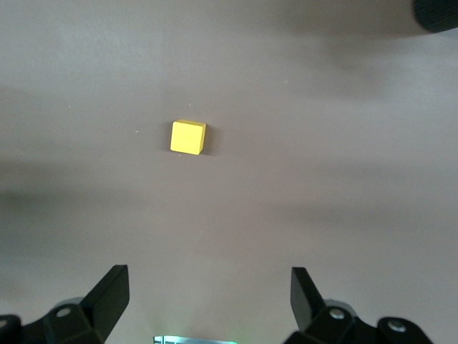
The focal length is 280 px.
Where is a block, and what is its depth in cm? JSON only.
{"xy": [188, 137], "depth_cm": 46.5}
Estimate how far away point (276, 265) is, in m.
0.580
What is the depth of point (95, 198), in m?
0.554
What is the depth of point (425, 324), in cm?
60.5
